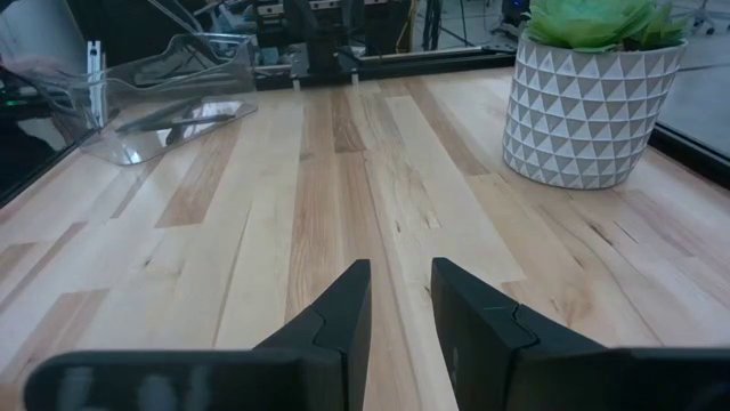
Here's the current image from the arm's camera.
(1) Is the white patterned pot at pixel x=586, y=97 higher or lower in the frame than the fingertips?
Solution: higher
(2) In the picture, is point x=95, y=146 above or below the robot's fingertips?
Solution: above
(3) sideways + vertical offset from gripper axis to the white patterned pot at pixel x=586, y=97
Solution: right by 17.3 cm, then up by 3.3 cm
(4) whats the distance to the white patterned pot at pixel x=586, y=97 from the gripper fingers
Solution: roughly 28.4 cm
